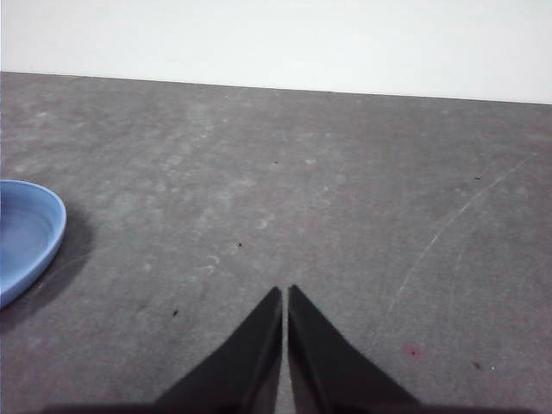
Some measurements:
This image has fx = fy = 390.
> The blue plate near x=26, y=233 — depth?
The camera is 33.1 cm from the blue plate near x=26, y=233.
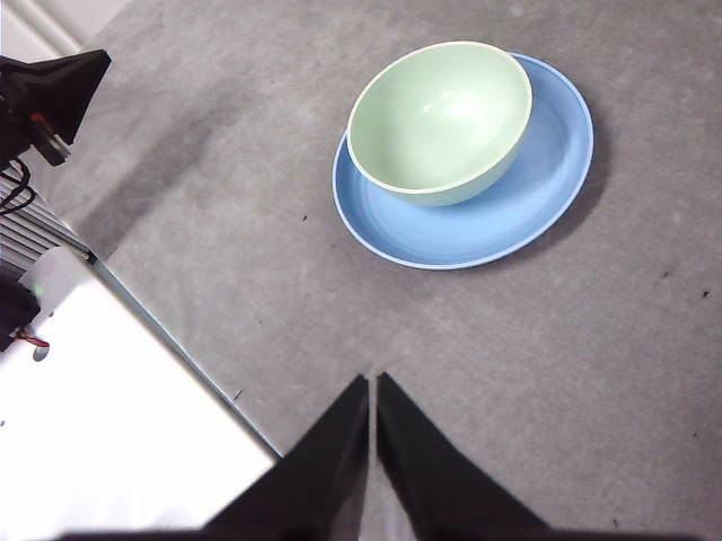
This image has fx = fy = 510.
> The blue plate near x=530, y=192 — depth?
The camera is 37.9 cm from the blue plate near x=530, y=192.
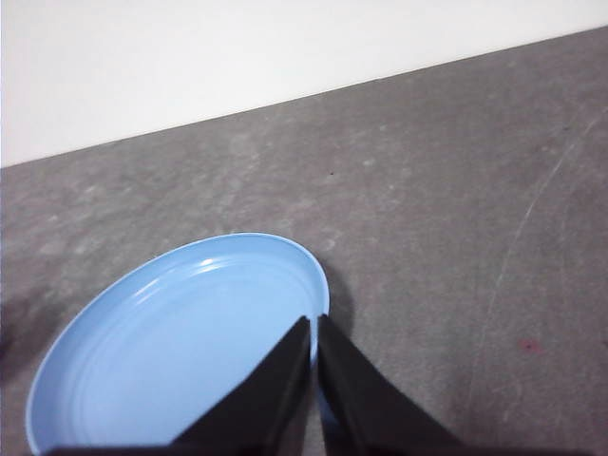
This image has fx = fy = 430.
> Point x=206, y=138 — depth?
The camera is 66.9 cm from point x=206, y=138.
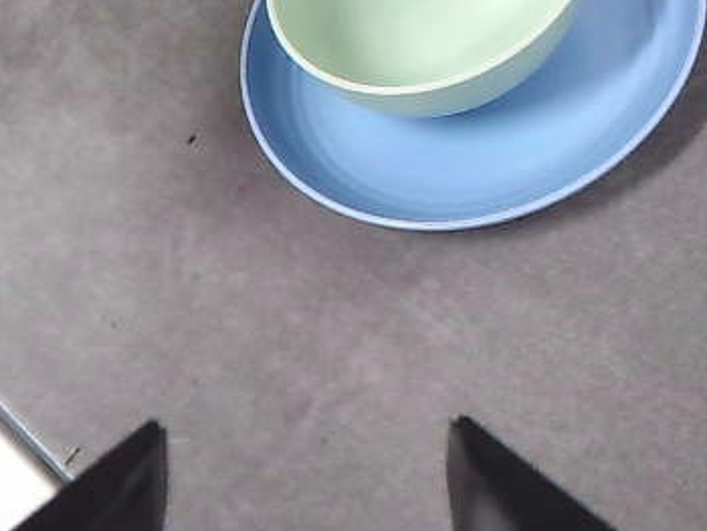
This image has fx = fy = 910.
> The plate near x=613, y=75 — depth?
The camera is 38.3 cm from the plate near x=613, y=75.
